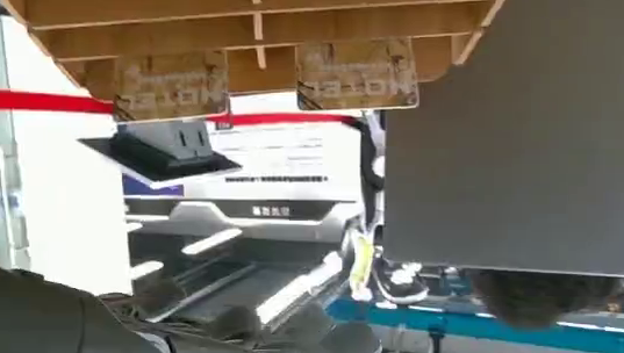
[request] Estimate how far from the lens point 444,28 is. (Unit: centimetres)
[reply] Approx. 24.2 cm
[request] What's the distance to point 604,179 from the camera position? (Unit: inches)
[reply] Approx. 11.5 in
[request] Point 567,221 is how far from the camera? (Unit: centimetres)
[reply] Approx. 29.4 cm
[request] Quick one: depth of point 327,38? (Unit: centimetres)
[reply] Approx. 23.9 cm
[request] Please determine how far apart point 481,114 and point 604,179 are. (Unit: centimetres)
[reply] Approx. 7.2 cm
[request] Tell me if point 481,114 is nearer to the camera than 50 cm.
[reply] Yes
